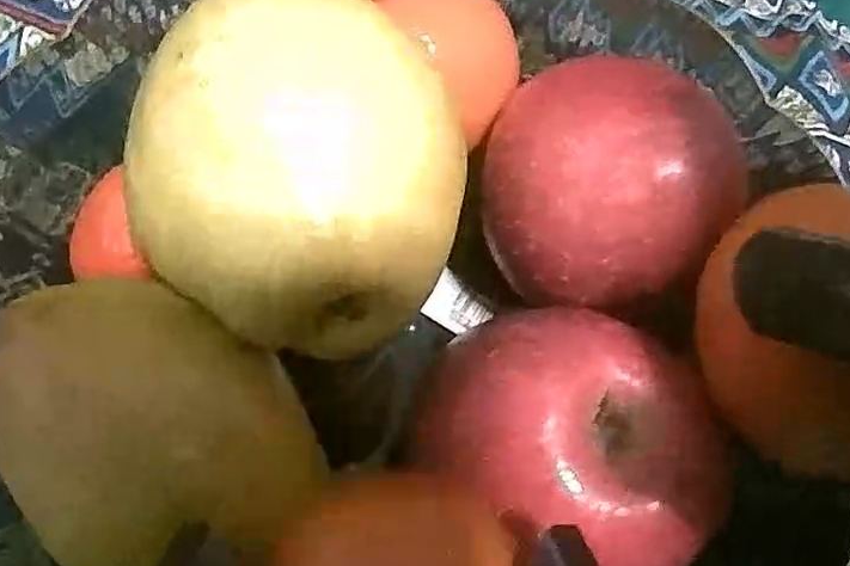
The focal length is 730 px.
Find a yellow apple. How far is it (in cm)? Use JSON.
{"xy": [297, 167], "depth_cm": 11.7}
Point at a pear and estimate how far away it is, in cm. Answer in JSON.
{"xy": [129, 430], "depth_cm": 11.9}
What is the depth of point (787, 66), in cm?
24.6
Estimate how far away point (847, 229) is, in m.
0.123
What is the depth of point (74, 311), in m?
0.122
